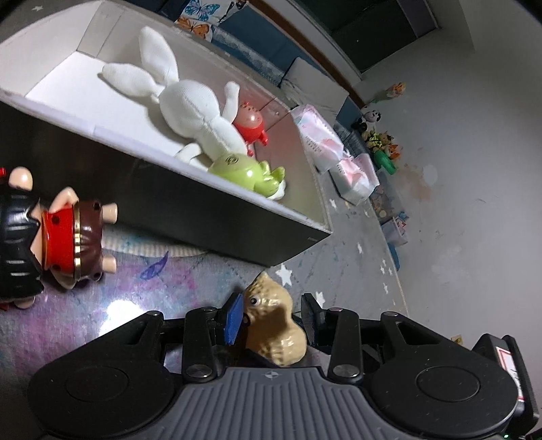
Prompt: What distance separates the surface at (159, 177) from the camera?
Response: approx. 4.5 inches

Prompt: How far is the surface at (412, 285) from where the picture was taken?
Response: approx. 71.2 inches

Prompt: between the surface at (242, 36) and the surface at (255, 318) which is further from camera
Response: the surface at (242, 36)

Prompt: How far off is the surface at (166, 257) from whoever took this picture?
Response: approx. 6.5 inches

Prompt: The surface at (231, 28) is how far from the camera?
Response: approx. 49.3 inches

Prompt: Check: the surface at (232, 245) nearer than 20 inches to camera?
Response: yes

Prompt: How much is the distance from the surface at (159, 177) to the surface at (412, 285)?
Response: approx. 83.1 inches

